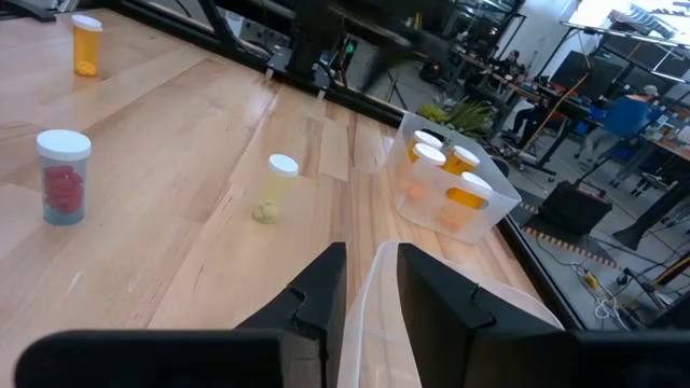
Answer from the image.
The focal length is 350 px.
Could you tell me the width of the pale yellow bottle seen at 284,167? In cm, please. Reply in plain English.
I'd estimate 2.4 centimetres.
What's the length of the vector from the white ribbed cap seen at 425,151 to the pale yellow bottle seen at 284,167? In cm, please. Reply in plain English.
The distance is about 23.0 centimetres.
